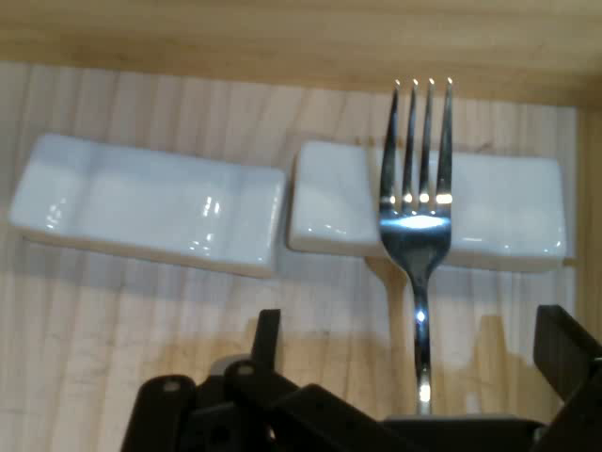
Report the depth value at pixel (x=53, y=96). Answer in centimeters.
25.5cm

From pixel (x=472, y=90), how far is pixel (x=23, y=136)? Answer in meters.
0.195m

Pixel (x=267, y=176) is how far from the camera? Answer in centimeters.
22.9cm

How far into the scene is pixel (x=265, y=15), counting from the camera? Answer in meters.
0.205m

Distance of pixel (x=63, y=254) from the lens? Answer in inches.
9.5in

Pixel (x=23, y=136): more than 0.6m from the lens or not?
nope

